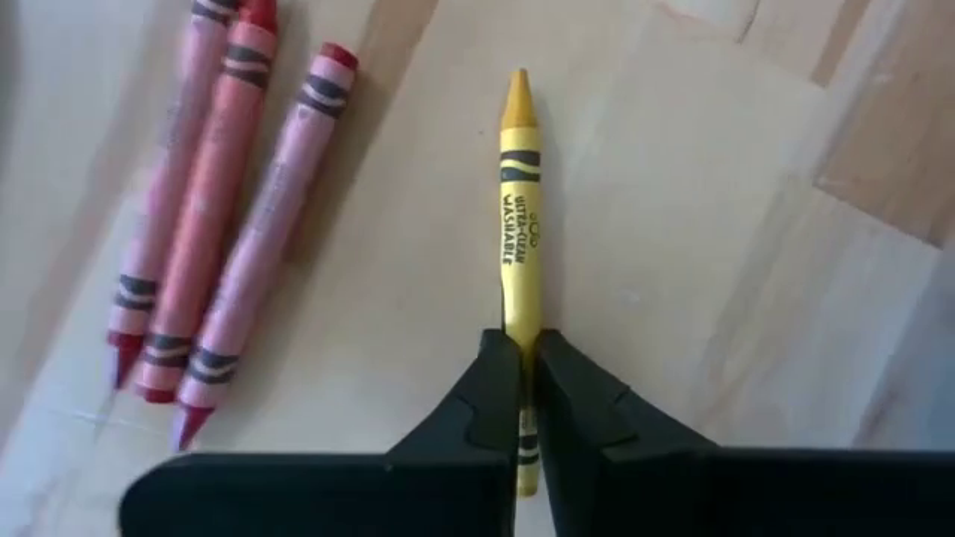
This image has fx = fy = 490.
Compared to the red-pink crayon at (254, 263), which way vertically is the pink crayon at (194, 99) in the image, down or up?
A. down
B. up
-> B.
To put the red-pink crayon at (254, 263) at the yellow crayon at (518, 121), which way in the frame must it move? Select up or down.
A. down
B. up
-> B.
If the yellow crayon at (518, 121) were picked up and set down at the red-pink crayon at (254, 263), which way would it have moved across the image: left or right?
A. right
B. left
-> B.
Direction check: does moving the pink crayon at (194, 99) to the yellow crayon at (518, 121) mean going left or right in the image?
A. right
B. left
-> A.
